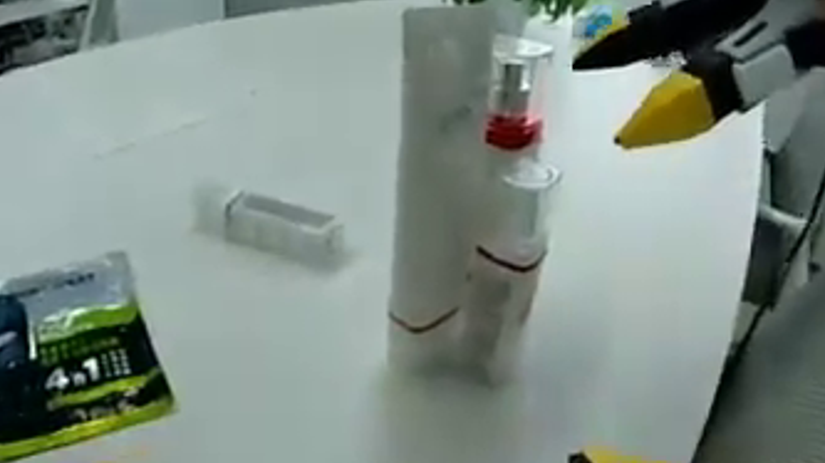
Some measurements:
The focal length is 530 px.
If a laser pointer held at the small white bottle near (x=514, y=246) put its dot on the green packet near (x=68, y=360), in which direction across the image was it shining, left or right?

left

If this photo were printed on thin paper and viewed from the front, which side would the green packet near (x=68, y=360) be on, right or left?

left

